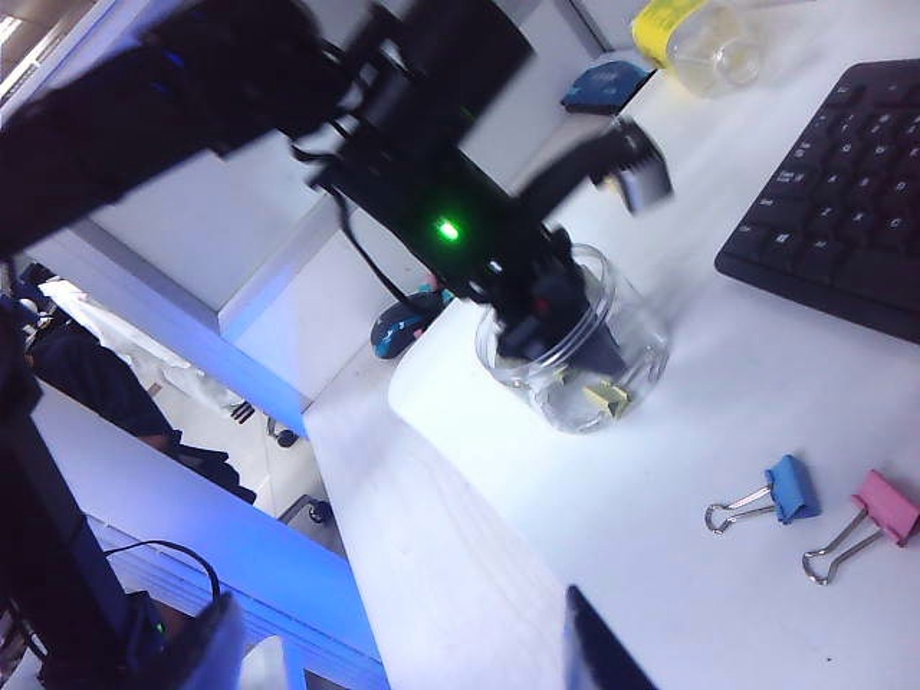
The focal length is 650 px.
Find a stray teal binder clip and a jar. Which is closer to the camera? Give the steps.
Stray teal binder clip: pixel (791, 489), depth: about 27.8 cm
Jar: pixel (580, 401), depth: about 37.8 cm
Comparison: 27.8 < 37.8
Closer to the camera: stray teal binder clip
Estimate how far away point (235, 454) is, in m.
2.836
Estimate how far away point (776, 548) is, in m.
0.276
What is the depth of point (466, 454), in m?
0.465
